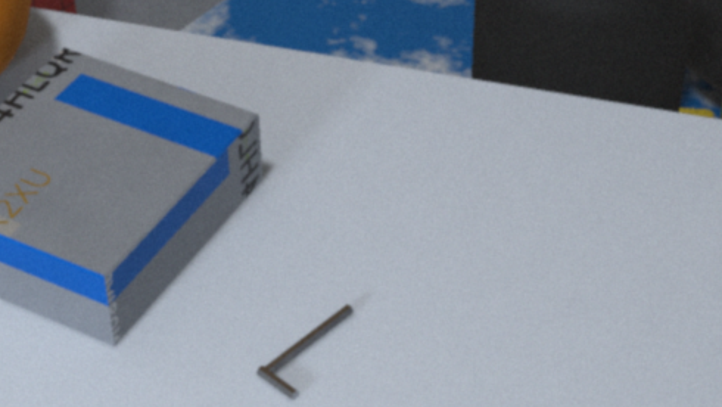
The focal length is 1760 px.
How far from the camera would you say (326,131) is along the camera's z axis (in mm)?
599

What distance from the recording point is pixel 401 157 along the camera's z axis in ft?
1.933

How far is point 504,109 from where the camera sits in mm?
607

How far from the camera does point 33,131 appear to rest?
1.820ft

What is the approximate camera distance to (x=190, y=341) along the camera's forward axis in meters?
0.526

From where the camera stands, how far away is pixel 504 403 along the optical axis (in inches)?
19.97

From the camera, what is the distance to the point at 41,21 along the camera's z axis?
649 mm

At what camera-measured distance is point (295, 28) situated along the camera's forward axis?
1098mm
